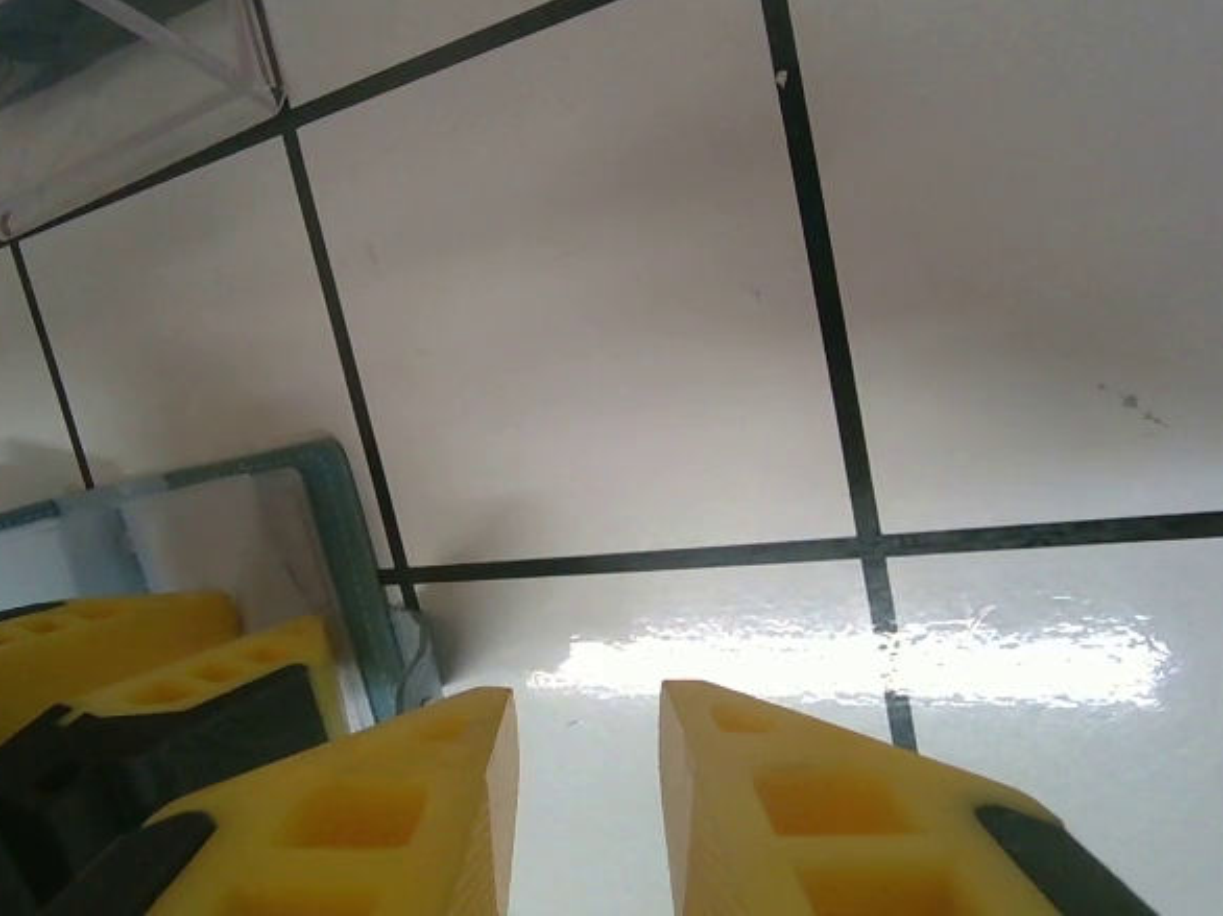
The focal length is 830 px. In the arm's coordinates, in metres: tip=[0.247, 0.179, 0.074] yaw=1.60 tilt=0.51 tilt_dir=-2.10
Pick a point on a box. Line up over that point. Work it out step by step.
Box: at (216, 30)
Where the gripper would land: (736, 549)
Error right in the picture ≈ -0.108 m
Error up in the picture ≈ 0.101 m
Picture right, in the arm's axes = (cos(yaw), sin(yaw)) = (cos(1.60), sin(1.60)) = (-0.029, 1.000)
Picture up, in the arm's axes = (-sin(yaw), cos(yaw)) = (-1.000, -0.029)
Move = error right * picture right + error up * picture up = -0.108 * (-0.029, 1.000) + 0.101 * (-1.000, -0.029) = (-0.098, -0.111) m
New position = tip + move = (0.247, 0.179) + (-0.098, -0.111) = (0.149, 0.068) m
Distance to move = sqrt((-0.098)^2 + (-0.111)^2) = 0.148 m
Lined up before the move (within 0.02 m)? 0.148 >= 0.02, so no
